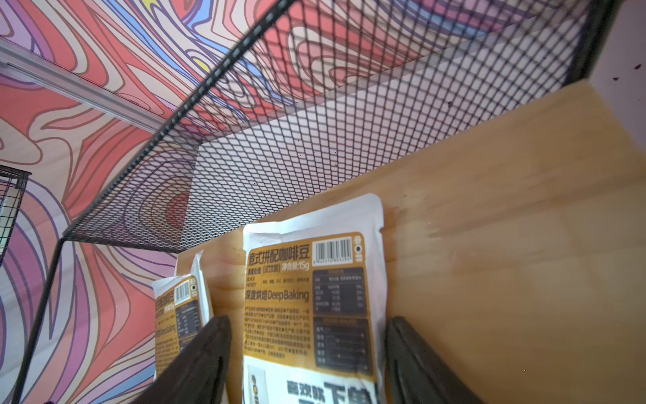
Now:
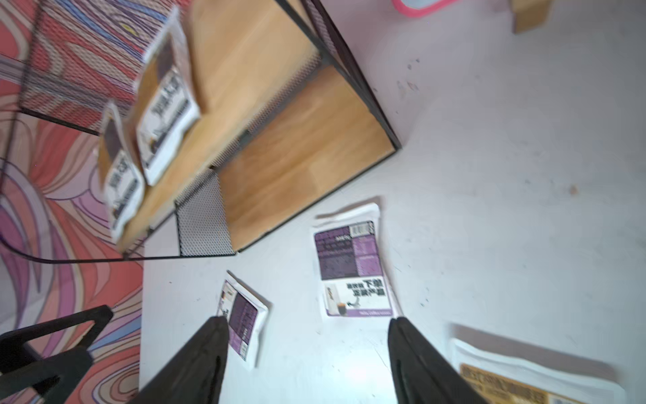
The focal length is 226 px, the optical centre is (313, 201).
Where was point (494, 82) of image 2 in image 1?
out of view
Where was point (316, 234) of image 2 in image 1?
out of view
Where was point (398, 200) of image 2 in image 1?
out of view
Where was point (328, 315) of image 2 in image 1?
out of view
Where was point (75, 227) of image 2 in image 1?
[101, 262]
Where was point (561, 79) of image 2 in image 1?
out of view
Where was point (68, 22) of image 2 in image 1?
[135, 50]
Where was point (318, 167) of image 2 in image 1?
hidden
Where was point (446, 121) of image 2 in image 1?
out of view
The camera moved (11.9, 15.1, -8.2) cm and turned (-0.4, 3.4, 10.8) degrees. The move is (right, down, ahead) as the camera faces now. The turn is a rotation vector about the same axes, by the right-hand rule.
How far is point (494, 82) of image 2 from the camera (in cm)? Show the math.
In image 1: out of view, so can't triangulate
Depth ≈ 21.7 cm
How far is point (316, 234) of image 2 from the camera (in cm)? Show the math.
In image 1: out of view, so can't triangulate
Depth ≈ 30.4 cm
